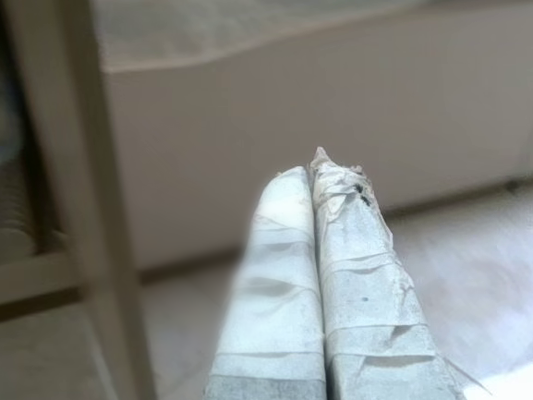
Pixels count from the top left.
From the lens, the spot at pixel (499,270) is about 105.7 cm away.
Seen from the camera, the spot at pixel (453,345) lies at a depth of 93.5 cm.
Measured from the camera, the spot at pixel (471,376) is 89.3 cm away.
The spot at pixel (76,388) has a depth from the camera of 85.7 cm.
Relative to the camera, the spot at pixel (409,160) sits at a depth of 103.5 cm.
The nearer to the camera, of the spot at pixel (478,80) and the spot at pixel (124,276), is the spot at pixel (124,276).
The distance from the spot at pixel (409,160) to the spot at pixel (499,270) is 25.8 cm.
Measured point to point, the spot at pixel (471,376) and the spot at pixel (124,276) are 69.6 cm apart.
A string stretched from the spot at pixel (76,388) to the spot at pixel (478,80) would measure 78.5 cm.
